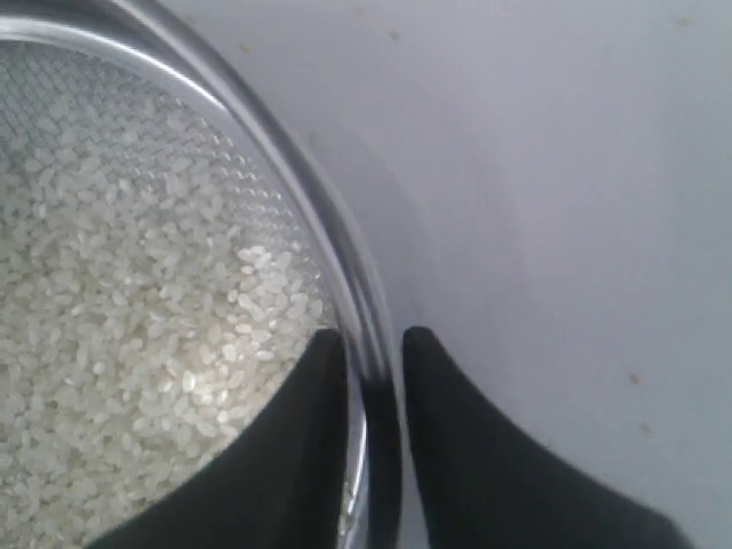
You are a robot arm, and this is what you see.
**how far ahead along the gripper direction is the rice @ x=126, y=296
[cm] Round it.**
3 cm

**Give the horizontal offset in the image from the fingertips to the rice @ x=126, y=296. [cm] Round it.**
6 cm left

**Up or down in my own frame, to aim at the rice @ x=126, y=296?**
Up

